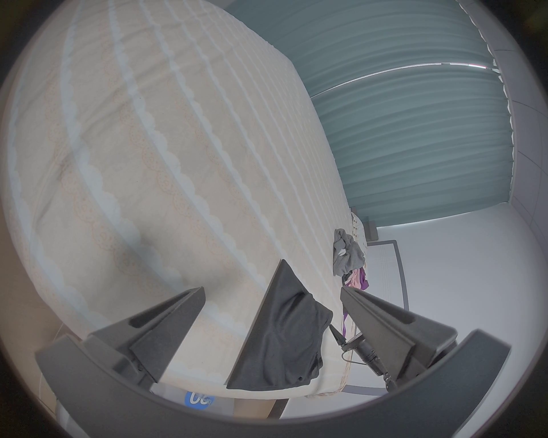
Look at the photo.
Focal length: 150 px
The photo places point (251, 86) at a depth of 27.8 cm.
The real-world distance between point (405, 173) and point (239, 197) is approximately 177.3 cm.
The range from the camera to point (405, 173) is 117.3 cm.
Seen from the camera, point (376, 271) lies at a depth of 122.5 cm.
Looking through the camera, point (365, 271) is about 101.9 cm away.
